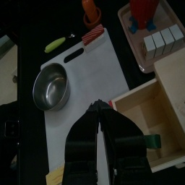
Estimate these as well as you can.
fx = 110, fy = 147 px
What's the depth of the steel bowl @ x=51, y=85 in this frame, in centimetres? 41.7 cm
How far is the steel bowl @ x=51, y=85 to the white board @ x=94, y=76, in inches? 6.4 in
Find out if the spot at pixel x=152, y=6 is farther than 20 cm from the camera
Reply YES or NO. YES
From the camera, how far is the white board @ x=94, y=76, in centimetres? 38.3 cm
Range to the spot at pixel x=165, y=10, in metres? 0.379 m
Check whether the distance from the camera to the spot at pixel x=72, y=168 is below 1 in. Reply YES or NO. NO
